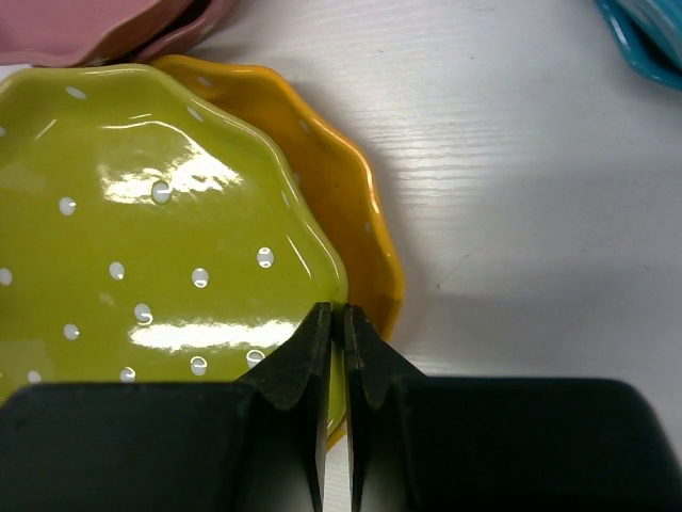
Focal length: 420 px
Query: Is it the case that the point at (87, 292) lies farther from the camera than the point at (377, 363)? Write 1 for yes and 0 for no.
Result: 1
Query: I need to know: is the point at (75, 110) over 300 millimetres from the camera? Write 1 for yes and 0 for no.
Result: 0
Query: Judging from the image, how far is the point at (247, 20) from the point at (87, 292)? In millimeters, please. No need to be exact. Digits only.
Result: 139
Query: How far apart, point to point, are the point at (75, 110) and the point at (181, 172)? In millimeters, please. No need to be exact. Digits only.
Result: 50
Query: Compute the depth of the point at (181, 172) in camera coordinates. In millimeters, please. No need to be exact. Digits only.
Result: 166
Query: what depth is the point at (247, 20) at
In millimeters, please. No need to be exact. Digits only.
Result: 187
Query: Is the point at (572, 133) located more distant from the camera compared to the point at (62, 200)? Write 1 for yes and 0 for no.
Result: 0
Query: Let me check the distance from the point at (377, 363) to the point at (62, 200). In millimeters, please. No need to be exact. Digits only.
Result: 160
